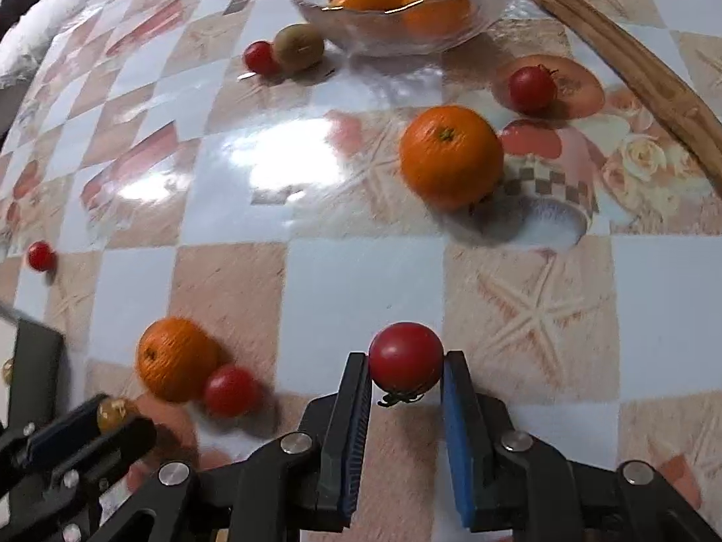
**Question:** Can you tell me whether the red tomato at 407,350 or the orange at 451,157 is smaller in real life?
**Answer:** The red tomato

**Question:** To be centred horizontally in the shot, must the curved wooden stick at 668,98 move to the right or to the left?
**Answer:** Left

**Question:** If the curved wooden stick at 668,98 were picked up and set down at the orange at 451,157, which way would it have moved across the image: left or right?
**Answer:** Left

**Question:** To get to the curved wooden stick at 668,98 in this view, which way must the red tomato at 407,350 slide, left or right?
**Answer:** Right

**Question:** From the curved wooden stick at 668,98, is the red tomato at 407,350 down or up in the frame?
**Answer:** Down

